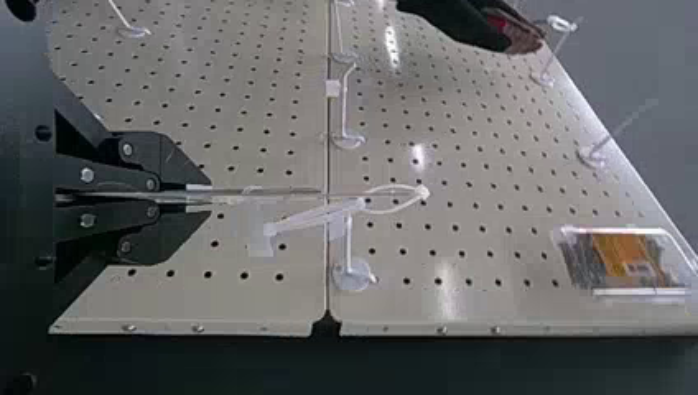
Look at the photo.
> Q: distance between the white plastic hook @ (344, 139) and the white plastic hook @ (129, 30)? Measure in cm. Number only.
33.9
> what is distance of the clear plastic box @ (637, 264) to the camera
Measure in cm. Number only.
29.5
